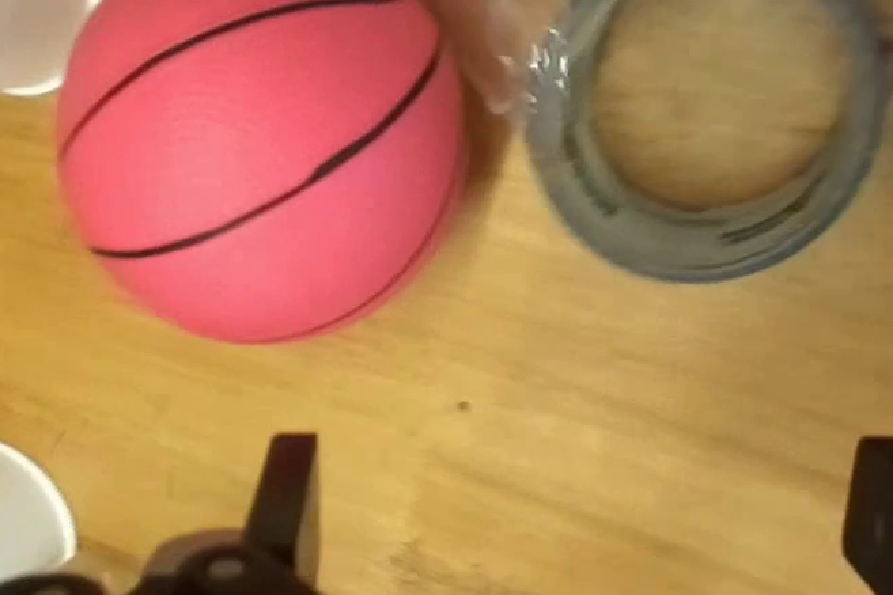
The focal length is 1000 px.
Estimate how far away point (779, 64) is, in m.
0.29
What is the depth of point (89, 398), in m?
0.45
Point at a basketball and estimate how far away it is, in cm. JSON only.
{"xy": [258, 131], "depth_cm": 24.8}
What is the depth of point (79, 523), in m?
0.49
